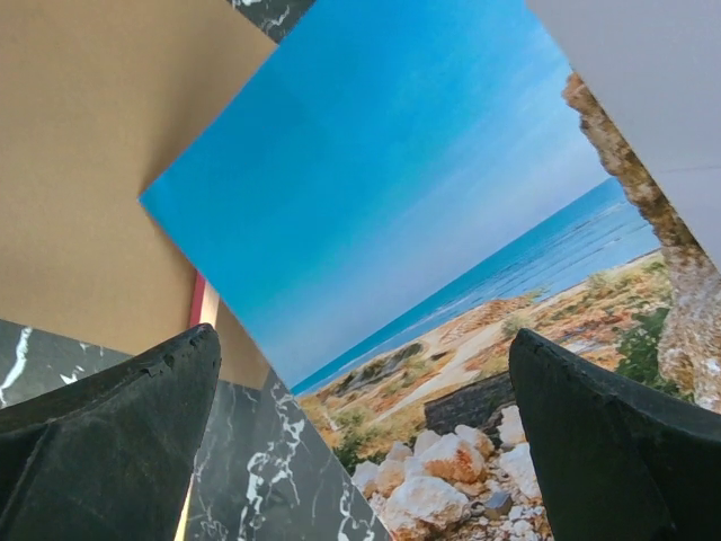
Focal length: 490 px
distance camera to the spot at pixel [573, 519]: 10 cm
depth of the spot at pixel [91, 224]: 37 cm
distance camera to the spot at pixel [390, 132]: 31 cm
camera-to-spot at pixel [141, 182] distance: 39 cm
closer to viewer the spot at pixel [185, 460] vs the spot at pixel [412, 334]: The spot at pixel [185, 460]
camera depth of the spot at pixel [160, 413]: 11 cm
